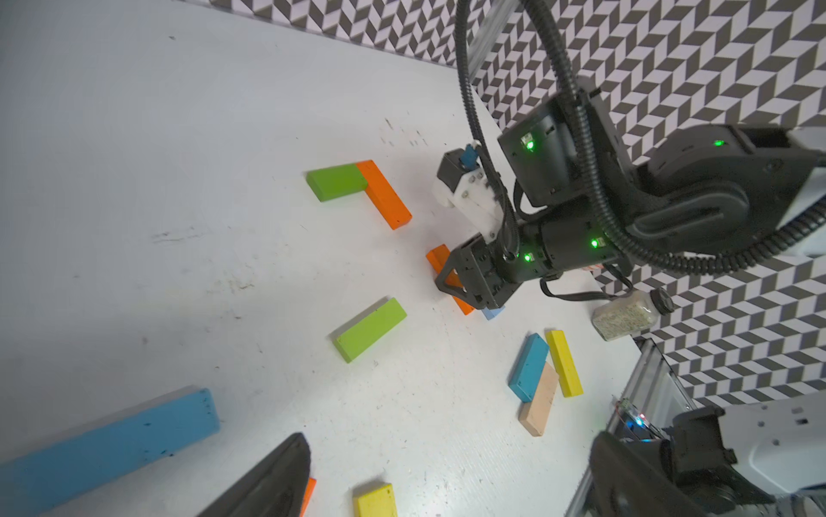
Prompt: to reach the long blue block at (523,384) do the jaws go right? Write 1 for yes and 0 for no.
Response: 1

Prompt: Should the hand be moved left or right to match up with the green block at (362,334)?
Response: left

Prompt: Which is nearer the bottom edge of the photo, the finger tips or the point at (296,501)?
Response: the point at (296,501)

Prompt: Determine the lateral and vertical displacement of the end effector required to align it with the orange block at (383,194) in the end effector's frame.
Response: 6.8 centimetres left; 0.9 centimetres up

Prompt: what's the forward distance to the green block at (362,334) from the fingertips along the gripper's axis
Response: approximately 16.4 centimetres

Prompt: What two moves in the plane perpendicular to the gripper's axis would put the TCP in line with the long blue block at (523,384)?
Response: 10.4 centimetres right; 18.4 centimetres down

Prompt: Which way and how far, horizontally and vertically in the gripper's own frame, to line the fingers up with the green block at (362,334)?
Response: 7.3 centimetres left; 8.7 centimetres down

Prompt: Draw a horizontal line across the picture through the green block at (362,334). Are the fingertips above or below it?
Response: below

